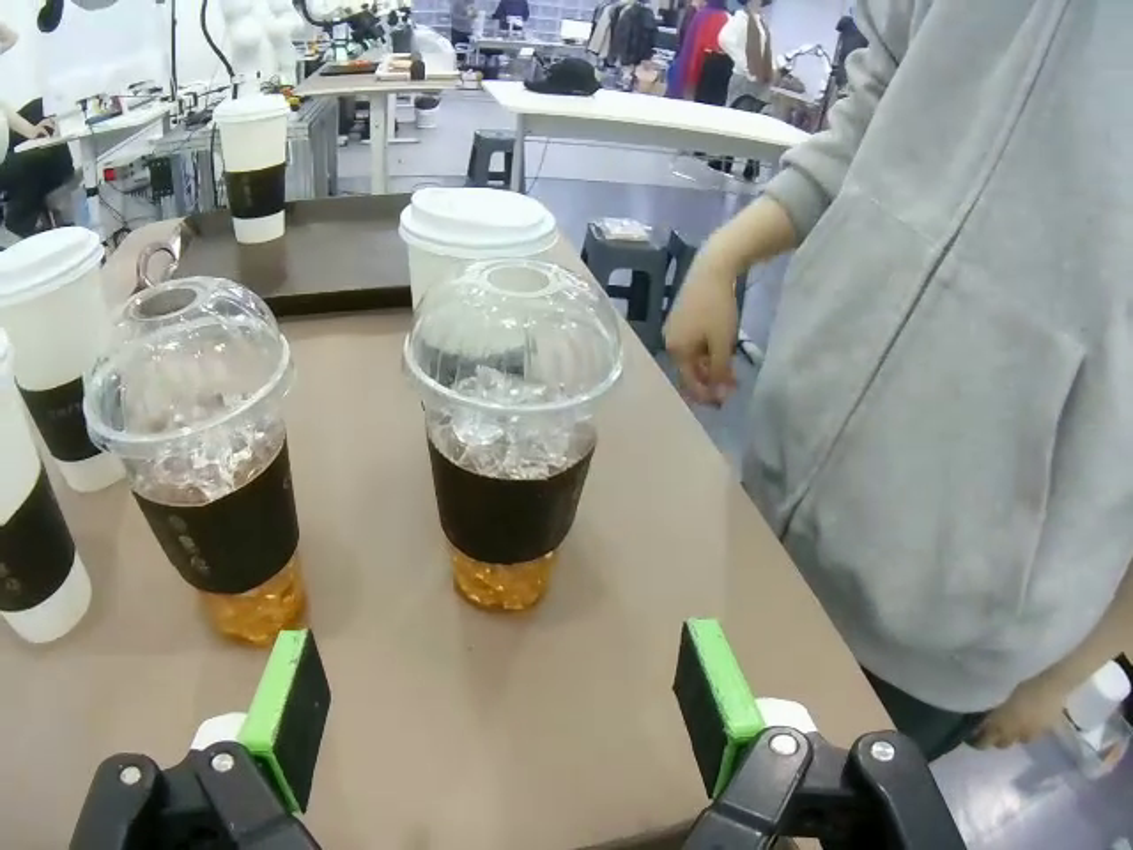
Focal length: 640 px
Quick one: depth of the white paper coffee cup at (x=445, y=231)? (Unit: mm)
324 mm

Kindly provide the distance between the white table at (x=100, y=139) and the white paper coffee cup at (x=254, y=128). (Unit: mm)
2052 mm

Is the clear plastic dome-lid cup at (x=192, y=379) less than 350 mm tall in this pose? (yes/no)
Yes

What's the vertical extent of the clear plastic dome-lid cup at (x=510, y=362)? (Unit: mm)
175 mm

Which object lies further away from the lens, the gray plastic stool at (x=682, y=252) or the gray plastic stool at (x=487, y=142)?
The gray plastic stool at (x=487, y=142)

